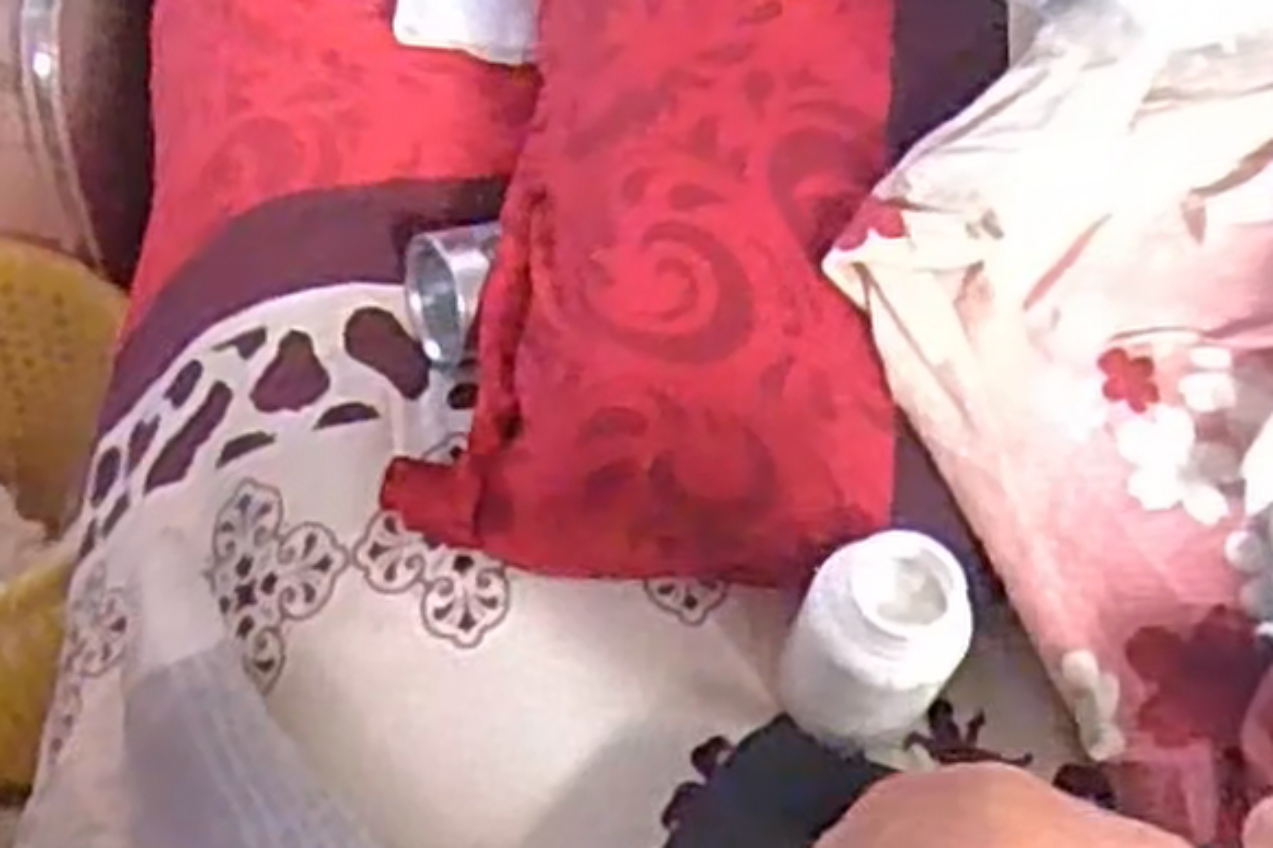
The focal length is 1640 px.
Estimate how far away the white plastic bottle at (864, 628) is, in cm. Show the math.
Edge pixels: (929, 536), (826, 743)
Actual span ~ 7.8 cm
Span in pixels = sqrt((929 - 826)**2 + (743 - 536)**2) = 231 px
Distance = focal length * actual span / span in pixels = 1640 * 7.8 / 231 = 55.4 cm
